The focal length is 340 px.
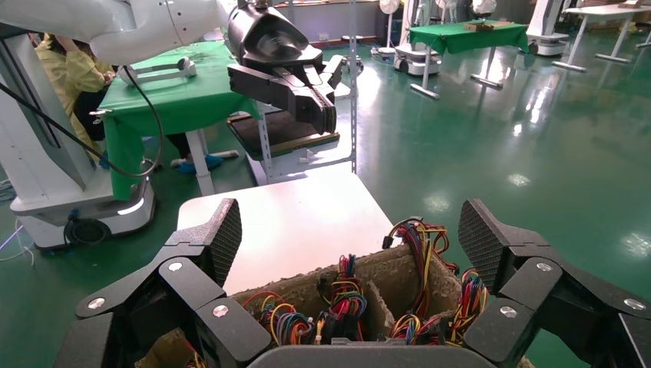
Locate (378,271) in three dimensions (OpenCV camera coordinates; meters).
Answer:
(0.072, 0.118, 0.471)

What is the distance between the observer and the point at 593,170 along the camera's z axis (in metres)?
2.527

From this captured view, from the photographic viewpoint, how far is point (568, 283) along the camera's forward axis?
97 millimetres

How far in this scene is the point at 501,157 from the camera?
2.734 meters

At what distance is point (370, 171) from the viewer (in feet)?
8.592

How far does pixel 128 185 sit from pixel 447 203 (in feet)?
6.109

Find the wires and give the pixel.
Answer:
[346, 295]

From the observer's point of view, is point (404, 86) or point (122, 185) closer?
point (122, 185)

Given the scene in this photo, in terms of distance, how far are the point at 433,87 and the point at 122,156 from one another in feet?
12.360

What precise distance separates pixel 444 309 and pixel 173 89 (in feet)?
4.921

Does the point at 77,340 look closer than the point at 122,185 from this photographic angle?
Yes

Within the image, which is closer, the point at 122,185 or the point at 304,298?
the point at 304,298

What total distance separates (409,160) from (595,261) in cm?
137.8

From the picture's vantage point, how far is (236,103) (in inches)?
57.68

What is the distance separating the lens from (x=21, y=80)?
156.5cm

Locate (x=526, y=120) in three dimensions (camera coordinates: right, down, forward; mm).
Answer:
(1994, -671, 3341)

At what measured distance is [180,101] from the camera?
1.397m

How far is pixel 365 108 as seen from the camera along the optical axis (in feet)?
12.285
